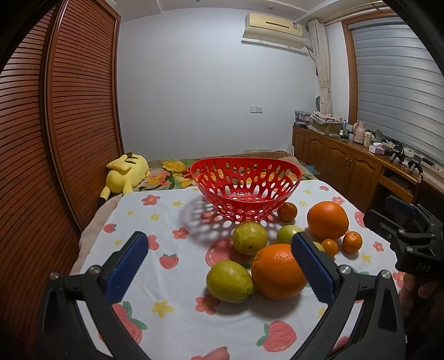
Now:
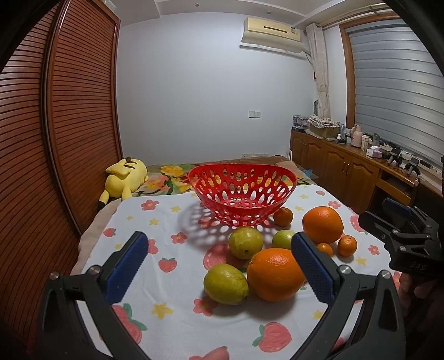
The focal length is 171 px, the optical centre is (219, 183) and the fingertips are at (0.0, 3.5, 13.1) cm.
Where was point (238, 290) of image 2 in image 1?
[242, 287]
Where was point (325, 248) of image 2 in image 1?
[330, 244]
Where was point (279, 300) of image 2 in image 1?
[284, 297]
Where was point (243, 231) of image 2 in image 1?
[247, 226]
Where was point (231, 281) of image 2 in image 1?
[235, 278]
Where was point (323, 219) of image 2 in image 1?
[328, 214]
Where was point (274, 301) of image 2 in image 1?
[278, 298]
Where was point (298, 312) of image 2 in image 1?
[303, 310]
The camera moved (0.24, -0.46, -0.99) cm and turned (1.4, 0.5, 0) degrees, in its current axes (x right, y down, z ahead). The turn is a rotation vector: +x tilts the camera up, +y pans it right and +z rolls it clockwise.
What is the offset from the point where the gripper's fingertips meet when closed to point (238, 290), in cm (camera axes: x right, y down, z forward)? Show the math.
Same point in image 1: (242, 287)
Lens distortion: too large to triangulate
Estimated depth ≈ 19.1 cm
Right of the camera ≈ 2.5 cm
Down from the camera ≈ 13.9 cm
From the fingertips = (right, down, depth) - fingertips = (2.5, 13.9, 19.1) - (0.0, 3.5, 13.1) = (2.5, 10.4, 6.0) cm
Between the fingers? no
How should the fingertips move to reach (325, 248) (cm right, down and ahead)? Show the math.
Same point in image 1: (330, 244)
Lens distortion: too large to triangulate
Estimated depth ≈ 25.9 cm
Right of the camera ≈ 19.7 cm
Down from the camera ≈ 12.1 cm
From the fingertips = (right, down, depth) - fingertips = (19.7, 12.1, 25.9) - (0.0, 3.5, 13.1) = (19.7, 8.6, 12.8) cm
Between the fingers? no
